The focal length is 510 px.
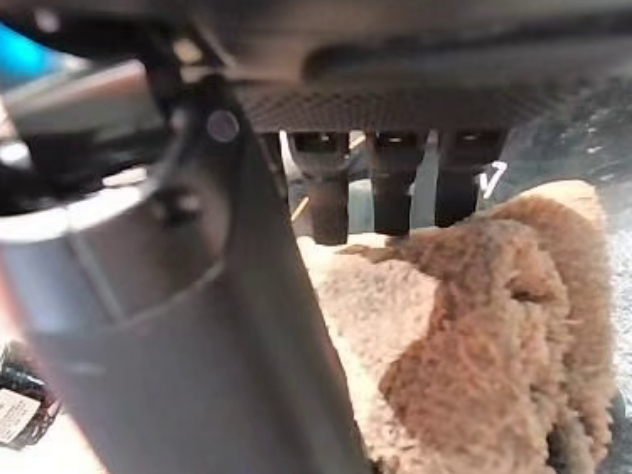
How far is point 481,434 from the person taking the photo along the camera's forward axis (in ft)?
0.293

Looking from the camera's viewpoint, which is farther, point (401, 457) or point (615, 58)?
point (401, 457)

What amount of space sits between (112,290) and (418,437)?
0.215 ft

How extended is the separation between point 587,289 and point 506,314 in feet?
0.087

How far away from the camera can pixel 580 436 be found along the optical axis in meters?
0.097

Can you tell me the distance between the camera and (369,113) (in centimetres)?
7.2

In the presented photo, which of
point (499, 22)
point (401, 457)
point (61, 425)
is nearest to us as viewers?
point (499, 22)

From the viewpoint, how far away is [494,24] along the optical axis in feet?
0.166

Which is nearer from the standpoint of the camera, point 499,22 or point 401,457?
point 499,22

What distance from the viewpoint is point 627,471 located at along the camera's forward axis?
115mm

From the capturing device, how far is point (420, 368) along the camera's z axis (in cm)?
9.7

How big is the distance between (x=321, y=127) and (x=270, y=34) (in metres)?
0.025

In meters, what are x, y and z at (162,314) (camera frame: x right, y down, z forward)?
(-0.016, 0.008, 0.053)

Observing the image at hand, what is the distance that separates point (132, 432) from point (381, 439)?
5.1 cm

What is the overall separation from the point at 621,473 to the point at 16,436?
356 millimetres

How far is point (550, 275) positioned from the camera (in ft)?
0.332

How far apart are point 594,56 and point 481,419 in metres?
0.064

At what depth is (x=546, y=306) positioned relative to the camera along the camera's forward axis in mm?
100

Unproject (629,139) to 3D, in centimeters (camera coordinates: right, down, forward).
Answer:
(10.6, -3.3, 16.9)

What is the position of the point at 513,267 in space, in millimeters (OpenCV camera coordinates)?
(39, 6, 99)

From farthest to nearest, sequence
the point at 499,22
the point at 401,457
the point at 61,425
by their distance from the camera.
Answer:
the point at 61,425, the point at 401,457, the point at 499,22

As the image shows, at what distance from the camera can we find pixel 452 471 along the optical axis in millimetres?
90
